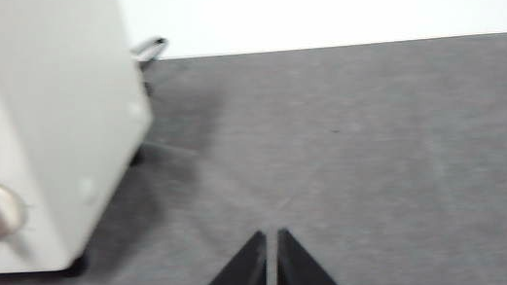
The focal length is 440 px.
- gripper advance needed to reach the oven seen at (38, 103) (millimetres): 125
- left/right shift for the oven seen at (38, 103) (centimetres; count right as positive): -12.5
